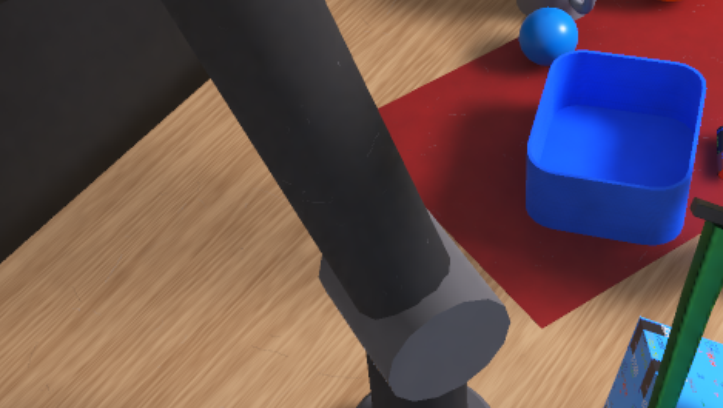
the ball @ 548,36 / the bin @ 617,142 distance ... 11.4 centimetres
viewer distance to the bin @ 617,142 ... 104.5 centimetres
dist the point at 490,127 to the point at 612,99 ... 10.5 centimetres
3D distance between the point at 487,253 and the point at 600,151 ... 14.3 centimetres
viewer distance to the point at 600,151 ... 103.9 centimetres
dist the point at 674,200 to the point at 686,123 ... 13.6 centimetres
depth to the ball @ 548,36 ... 108.2 centimetres
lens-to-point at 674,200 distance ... 93.8 centimetres
